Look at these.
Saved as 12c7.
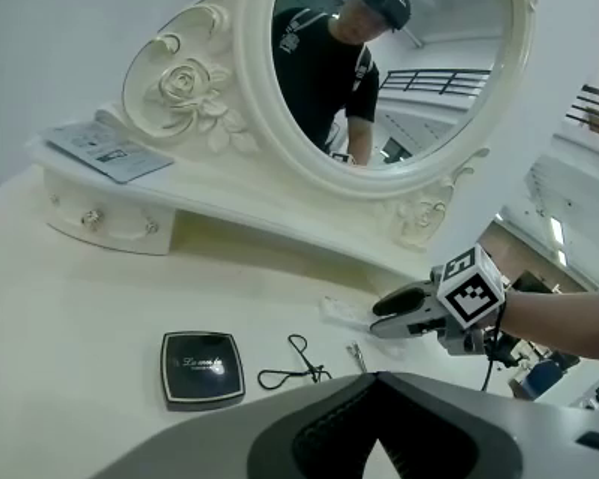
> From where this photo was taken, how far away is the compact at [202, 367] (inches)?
~6.8 in.
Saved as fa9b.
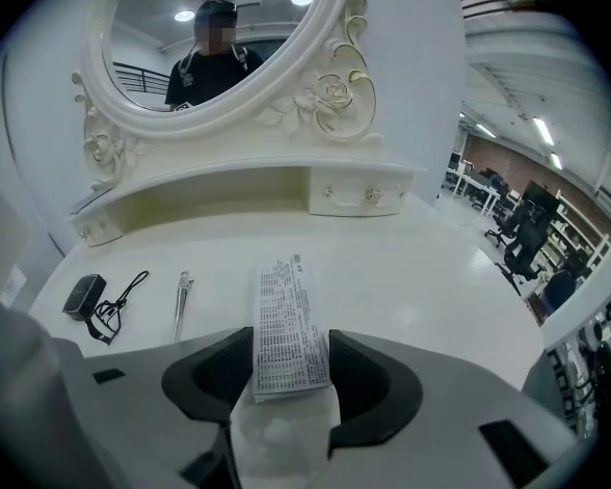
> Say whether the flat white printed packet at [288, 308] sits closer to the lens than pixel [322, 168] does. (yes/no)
Yes.
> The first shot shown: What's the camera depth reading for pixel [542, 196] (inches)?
~90.5 in.
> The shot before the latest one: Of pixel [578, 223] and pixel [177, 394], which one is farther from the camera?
Pixel [578, 223].
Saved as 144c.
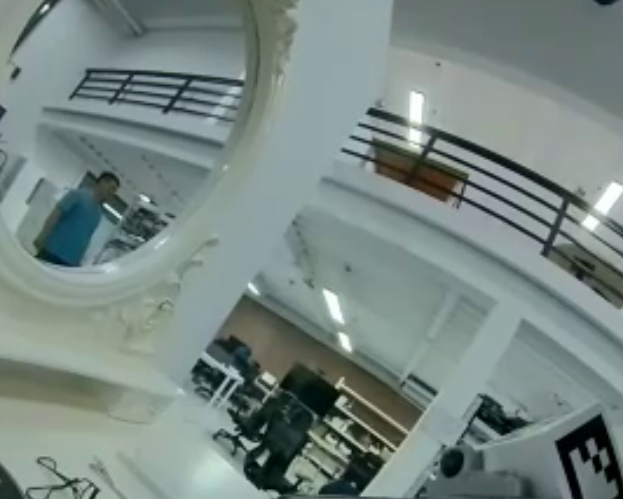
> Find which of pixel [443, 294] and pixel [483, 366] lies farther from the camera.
Pixel [443, 294].
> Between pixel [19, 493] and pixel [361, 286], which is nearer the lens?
Pixel [19, 493].
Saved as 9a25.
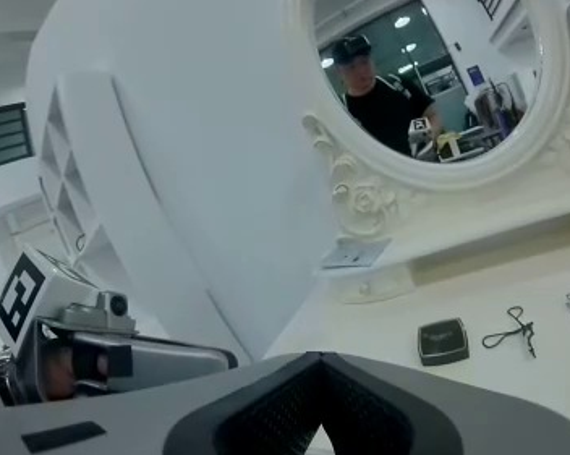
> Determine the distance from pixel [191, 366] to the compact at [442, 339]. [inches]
~11.7 in.
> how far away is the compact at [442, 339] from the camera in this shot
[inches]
~10.3 in.
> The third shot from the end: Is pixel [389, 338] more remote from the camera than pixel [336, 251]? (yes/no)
No.
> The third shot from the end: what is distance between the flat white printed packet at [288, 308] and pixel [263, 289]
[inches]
~1.2 in.
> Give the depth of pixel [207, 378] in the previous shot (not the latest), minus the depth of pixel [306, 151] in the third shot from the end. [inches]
162.9 in.
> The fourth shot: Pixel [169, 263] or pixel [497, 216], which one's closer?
Pixel [497, 216].
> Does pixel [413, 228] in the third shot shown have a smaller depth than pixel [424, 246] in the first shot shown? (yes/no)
No.
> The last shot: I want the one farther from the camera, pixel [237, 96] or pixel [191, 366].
Pixel [237, 96].
